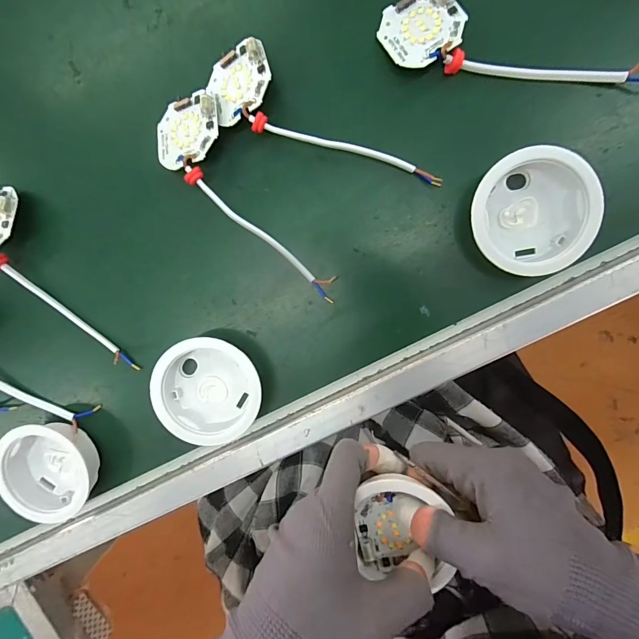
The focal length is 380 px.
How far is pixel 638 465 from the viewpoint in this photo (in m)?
1.02

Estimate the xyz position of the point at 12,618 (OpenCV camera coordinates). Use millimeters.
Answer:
(-265, 258, 329)

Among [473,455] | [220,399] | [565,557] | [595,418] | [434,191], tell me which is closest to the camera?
[565,557]

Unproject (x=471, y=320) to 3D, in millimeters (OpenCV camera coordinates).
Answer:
(103, 1, 259)

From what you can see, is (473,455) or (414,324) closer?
(473,455)

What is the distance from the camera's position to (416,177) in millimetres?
247

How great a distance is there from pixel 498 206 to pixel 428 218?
4.3 centimetres

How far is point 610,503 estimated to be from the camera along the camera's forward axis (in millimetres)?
322

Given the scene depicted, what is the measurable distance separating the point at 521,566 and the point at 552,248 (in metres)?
0.18

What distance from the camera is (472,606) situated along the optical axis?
10.16 inches

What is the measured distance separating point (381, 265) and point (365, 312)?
1.33 inches

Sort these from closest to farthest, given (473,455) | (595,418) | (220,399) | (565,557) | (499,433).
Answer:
(565,557) → (473,455) → (220,399) → (499,433) → (595,418)

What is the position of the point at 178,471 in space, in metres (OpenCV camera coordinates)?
(-0.106, 0.115, 0.286)

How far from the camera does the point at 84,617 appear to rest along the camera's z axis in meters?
0.37

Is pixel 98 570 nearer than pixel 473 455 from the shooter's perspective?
No

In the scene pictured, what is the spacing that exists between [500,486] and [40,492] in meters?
0.32

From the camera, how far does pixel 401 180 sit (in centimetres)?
24.7

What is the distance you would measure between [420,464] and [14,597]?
0.36 m

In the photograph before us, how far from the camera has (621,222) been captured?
9.65 inches

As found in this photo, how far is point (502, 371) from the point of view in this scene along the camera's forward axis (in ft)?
1.18

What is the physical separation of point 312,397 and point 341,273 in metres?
0.09

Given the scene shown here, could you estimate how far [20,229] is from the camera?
278mm

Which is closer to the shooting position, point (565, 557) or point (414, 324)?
point (565, 557)
